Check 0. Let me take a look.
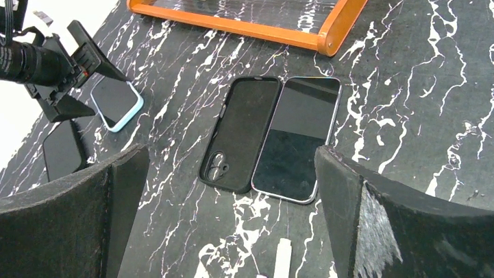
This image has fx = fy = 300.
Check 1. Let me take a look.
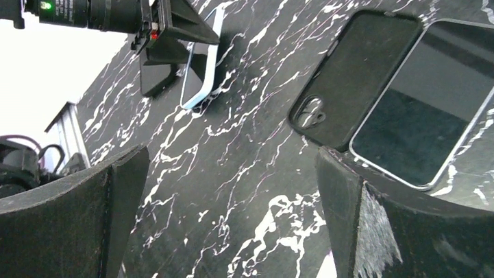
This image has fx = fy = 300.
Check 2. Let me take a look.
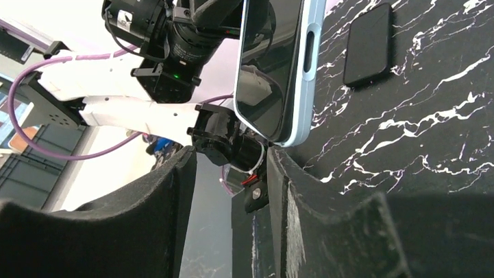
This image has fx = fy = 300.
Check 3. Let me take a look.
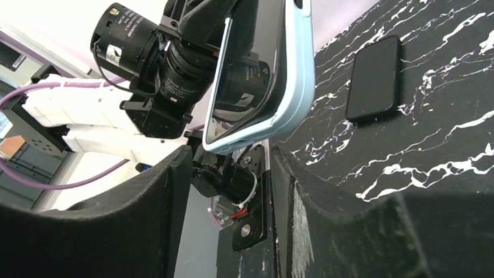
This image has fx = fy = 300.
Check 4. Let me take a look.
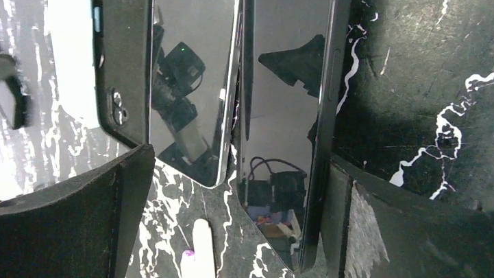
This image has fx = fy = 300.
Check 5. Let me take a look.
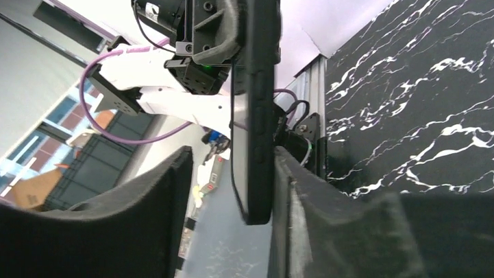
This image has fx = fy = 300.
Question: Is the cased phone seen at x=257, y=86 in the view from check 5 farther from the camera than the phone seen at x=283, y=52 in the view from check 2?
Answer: nope

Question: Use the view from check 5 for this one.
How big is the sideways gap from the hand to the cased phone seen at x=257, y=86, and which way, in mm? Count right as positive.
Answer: 13

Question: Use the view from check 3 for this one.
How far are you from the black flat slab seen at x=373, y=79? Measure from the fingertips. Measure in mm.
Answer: 358

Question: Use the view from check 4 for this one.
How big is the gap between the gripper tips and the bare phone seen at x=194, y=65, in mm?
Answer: 64

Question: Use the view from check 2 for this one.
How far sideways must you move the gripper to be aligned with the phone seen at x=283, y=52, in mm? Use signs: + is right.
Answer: 28

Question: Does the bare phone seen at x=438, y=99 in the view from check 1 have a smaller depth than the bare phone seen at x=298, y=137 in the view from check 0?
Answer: yep

